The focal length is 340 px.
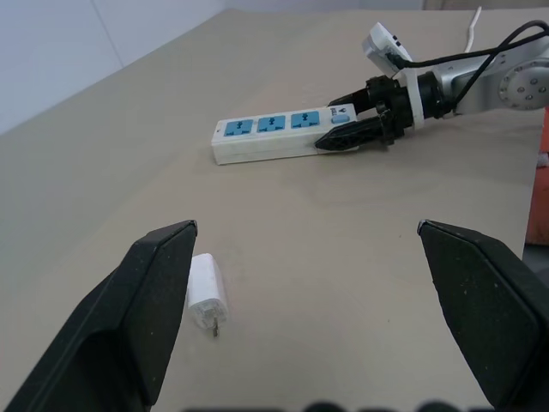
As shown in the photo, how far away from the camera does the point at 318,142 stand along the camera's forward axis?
37.8 cm

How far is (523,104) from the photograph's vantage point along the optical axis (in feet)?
1.073

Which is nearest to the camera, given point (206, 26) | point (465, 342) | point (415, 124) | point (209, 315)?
point (465, 342)

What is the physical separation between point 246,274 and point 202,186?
0.141m

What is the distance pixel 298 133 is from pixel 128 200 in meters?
0.212

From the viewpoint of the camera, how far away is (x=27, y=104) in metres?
0.609

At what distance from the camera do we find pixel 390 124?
0.356 m

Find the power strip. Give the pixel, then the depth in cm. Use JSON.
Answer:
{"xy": [274, 136], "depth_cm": 38.5}

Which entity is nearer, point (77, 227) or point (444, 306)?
point (444, 306)

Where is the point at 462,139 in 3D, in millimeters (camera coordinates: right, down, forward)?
(209, -75, 375)

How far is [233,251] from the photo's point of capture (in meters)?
0.312

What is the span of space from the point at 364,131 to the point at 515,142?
16.0 centimetres

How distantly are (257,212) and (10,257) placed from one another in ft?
0.883

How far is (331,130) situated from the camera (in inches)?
14.66

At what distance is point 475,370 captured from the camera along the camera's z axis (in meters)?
0.075

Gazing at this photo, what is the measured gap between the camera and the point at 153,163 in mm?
439

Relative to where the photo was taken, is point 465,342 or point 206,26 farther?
point 206,26

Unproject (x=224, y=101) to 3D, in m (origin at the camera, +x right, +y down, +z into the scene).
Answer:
(-0.079, -0.165, 0.528)

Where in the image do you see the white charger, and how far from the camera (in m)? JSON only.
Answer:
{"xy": [207, 293], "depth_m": 0.243}

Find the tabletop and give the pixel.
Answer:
[129,138]
